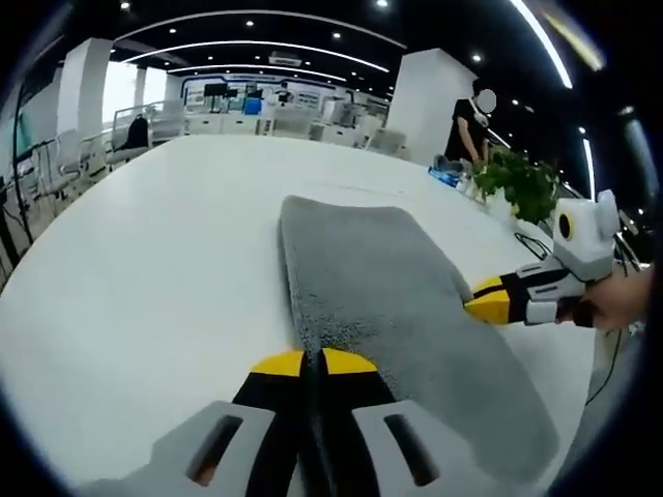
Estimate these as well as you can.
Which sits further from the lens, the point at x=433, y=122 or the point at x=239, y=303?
The point at x=433, y=122 is more distant.
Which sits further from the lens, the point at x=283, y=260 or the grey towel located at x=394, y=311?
The point at x=283, y=260 is more distant.
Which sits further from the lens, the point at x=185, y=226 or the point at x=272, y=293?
The point at x=185, y=226 is more distant.
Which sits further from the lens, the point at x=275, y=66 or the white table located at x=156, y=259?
The point at x=275, y=66 is more distant.
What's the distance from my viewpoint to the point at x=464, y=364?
Somewhere near 11.8 centimetres.
